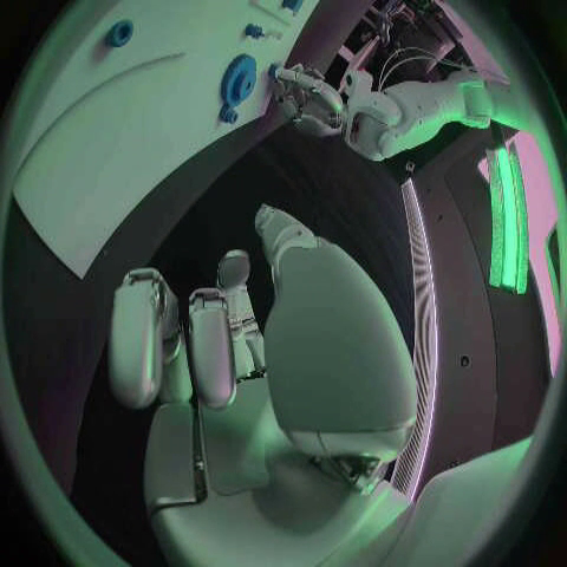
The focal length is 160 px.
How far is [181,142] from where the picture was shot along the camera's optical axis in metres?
0.141

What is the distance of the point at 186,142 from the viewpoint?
0.148 m

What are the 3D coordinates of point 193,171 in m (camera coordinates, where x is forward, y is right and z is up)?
(0.214, -0.137, 0.143)

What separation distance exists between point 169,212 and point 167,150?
101 mm

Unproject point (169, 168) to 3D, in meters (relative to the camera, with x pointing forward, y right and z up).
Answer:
(0.150, -0.132, 0.112)

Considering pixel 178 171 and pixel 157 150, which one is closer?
pixel 157 150

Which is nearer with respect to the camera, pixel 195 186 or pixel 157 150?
pixel 157 150

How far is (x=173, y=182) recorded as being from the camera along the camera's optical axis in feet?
0.597

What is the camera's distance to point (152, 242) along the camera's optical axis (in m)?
0.207

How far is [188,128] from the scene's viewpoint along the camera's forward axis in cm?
13.6

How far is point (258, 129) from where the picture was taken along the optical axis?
0.332 metres

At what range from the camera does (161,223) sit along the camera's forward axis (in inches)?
8.11

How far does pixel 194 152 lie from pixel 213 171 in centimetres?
10.5

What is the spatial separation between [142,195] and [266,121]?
354mm

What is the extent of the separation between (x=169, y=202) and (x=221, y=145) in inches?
5.03

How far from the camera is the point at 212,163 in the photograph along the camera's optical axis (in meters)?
0.252

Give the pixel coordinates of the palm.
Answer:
(239, 444)
